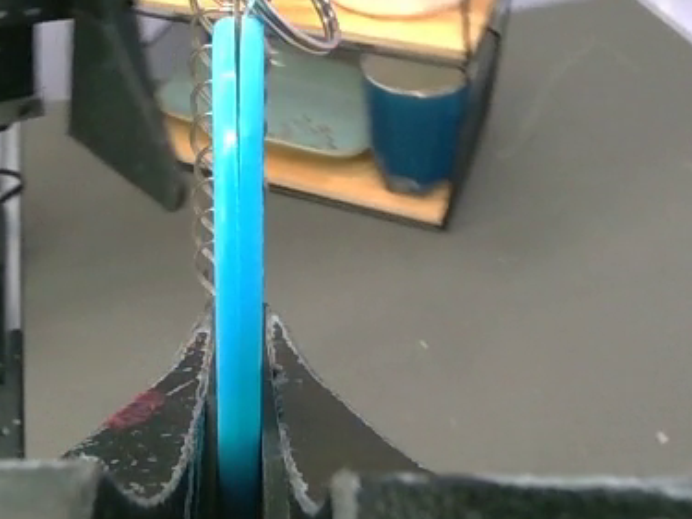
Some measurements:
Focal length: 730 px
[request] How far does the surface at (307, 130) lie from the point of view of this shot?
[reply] 0.656 metres, roughly.
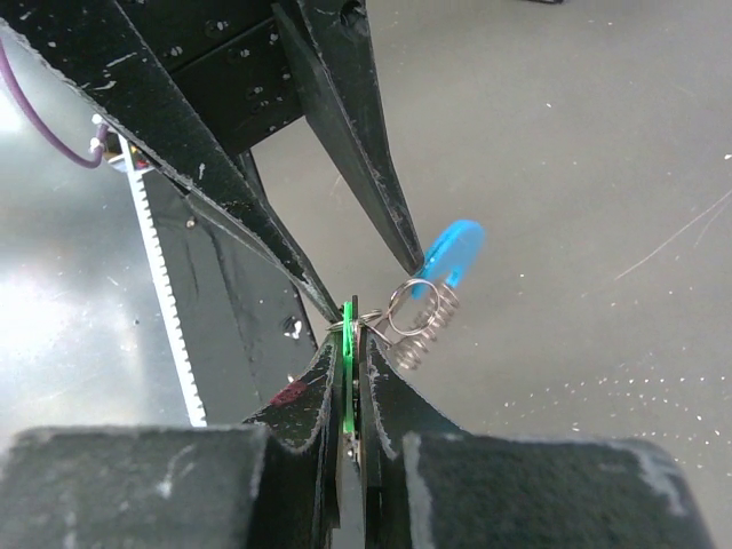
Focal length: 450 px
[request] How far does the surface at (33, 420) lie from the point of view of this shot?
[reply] 0.420 metres, roughly.
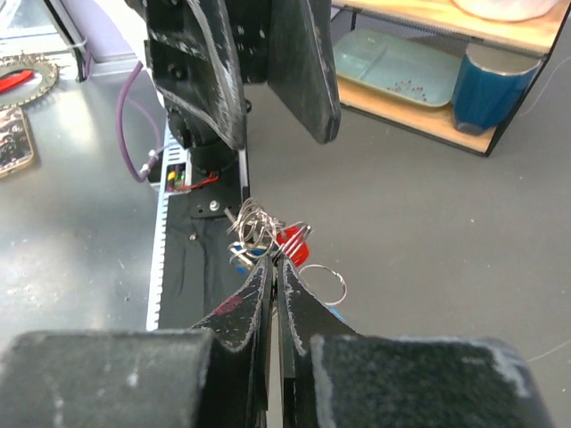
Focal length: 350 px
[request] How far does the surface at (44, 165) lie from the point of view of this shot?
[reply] 0.547 metres, roughly.
